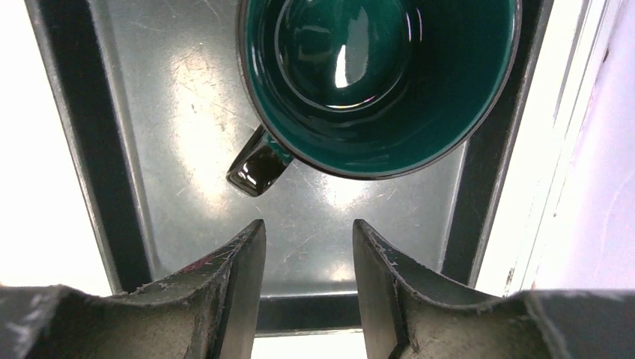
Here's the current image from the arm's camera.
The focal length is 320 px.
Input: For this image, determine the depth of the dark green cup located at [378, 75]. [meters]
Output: 0.173 metres.
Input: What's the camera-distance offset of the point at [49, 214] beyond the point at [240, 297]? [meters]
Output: 0.109 metres.
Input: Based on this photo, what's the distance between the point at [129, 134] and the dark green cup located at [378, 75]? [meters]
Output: 0.146 metres.
